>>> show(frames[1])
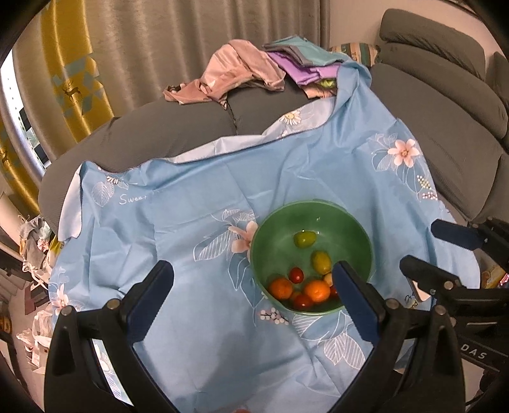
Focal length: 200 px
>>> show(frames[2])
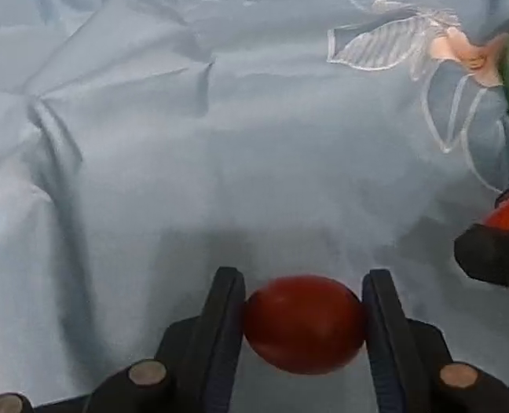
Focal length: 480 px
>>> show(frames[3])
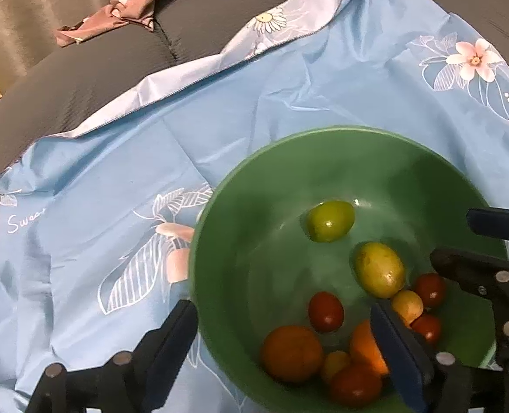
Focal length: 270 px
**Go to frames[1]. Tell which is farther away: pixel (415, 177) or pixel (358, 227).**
Pixel (415, 177)

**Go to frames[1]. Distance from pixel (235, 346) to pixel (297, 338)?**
10.7 cm

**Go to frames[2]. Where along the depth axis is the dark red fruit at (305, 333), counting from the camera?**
10.8 cm

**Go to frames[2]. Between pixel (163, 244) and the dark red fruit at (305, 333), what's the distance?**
15.0 cm

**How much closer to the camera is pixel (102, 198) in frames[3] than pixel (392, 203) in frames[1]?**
11.3 cm

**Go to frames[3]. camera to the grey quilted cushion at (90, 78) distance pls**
35.3 cm

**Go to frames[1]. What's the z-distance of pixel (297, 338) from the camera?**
24.6 cm

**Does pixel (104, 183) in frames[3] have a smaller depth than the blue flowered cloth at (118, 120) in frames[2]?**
No

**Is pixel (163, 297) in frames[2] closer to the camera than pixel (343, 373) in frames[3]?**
No

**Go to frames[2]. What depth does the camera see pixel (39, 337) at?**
18.9 cm

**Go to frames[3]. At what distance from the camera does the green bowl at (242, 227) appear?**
20.6 cm

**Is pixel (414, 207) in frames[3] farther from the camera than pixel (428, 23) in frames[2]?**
No

